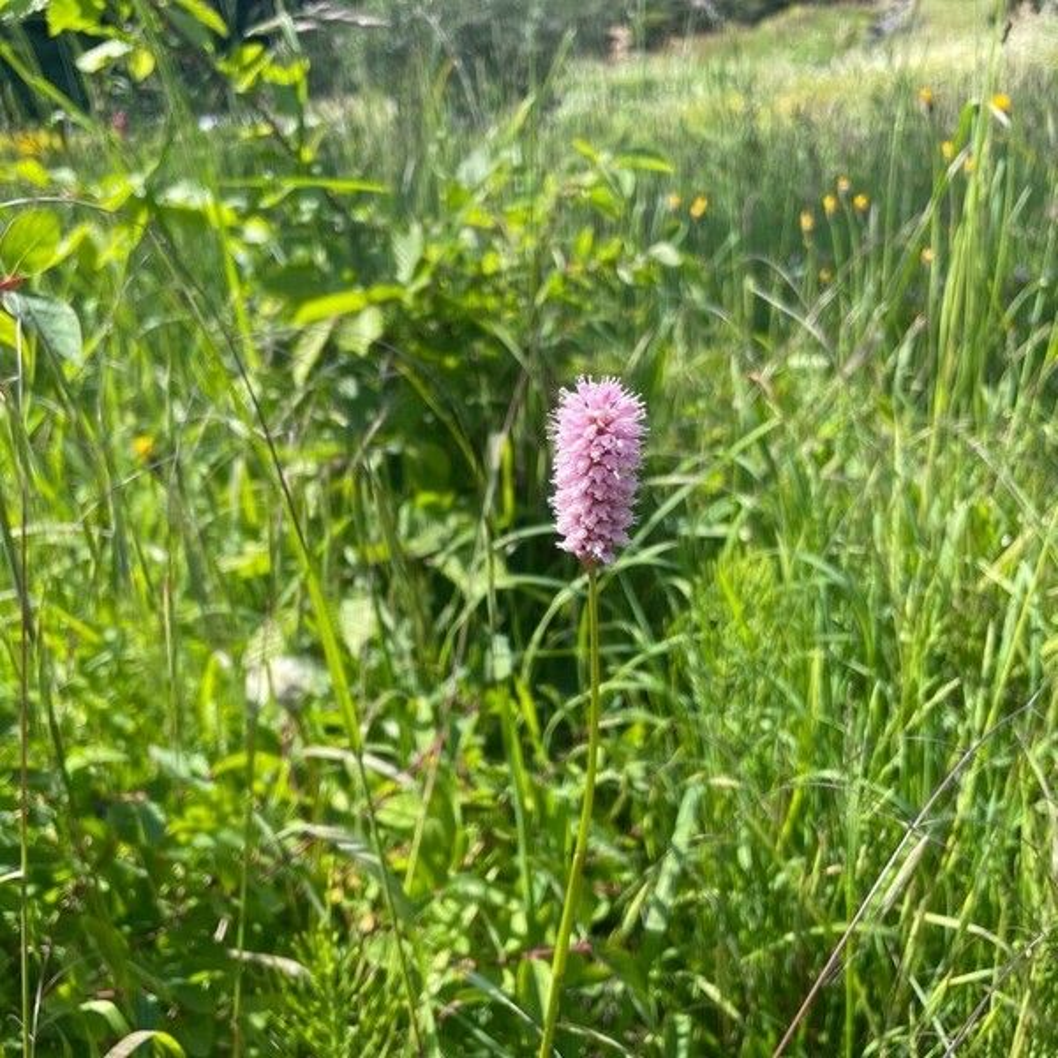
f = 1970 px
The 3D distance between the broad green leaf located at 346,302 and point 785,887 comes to 37 centimeters.
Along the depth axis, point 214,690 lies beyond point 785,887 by 15 centimeters.
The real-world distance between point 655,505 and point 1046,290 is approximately 36 centimeters.
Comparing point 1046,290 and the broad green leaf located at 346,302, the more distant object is point 1046,290.
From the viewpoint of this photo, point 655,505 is 108 centimeters away.
